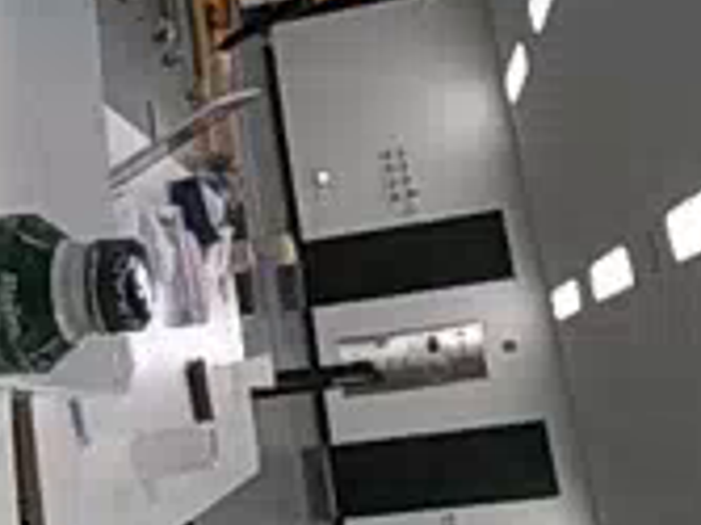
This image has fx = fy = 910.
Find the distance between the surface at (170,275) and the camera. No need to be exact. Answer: 141 centimeters.
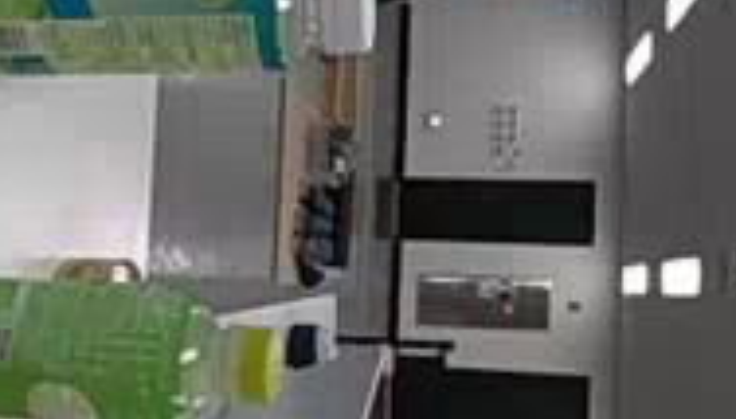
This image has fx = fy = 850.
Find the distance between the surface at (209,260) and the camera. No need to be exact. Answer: 321 centimeters.
